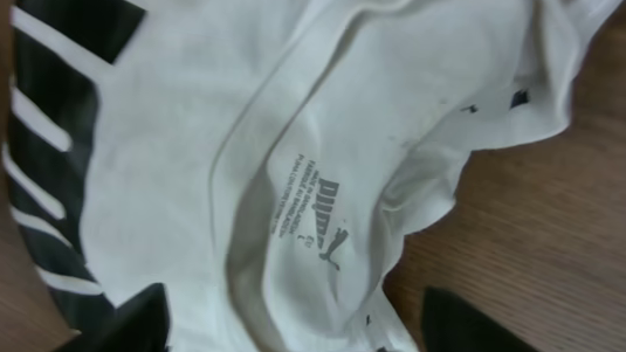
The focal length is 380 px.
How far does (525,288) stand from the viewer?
0.167 meters

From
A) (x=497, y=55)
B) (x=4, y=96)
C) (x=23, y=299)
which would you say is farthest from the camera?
(x=23, y=299)

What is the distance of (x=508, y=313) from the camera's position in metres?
0.173

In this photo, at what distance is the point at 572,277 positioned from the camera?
0.524ft

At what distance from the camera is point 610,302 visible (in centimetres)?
15.9

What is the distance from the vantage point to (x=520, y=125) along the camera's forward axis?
0.135 m

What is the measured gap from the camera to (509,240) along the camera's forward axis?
162 mm

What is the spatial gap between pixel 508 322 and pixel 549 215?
0.054m

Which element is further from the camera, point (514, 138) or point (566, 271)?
point (566, 271)

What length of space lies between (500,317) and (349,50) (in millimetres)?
138

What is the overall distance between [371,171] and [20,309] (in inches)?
11.75

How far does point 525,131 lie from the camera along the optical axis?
0.447ft

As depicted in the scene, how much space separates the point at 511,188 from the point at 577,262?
41 millimetres

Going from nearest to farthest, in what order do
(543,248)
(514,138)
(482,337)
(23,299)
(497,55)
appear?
1. (482,337)
2. (497,55)
3. (514,138)
4. (543,248)
5. (23,299)

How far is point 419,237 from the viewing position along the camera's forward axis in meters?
0.172

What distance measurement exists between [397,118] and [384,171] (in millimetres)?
17

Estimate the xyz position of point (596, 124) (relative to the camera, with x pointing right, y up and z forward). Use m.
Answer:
(0.103, 0.019, 0.139)

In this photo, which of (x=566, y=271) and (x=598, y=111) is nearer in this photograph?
(x=598, y=111)

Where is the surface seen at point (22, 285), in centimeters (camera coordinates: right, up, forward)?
(-20.8, -7.9, 26.7)

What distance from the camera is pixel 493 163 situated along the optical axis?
6.05 inches

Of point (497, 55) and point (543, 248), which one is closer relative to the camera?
point (497, 55)

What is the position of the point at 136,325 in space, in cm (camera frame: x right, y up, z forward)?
(-3.5, -2.9, 7.4)

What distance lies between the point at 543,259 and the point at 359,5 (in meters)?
0.128
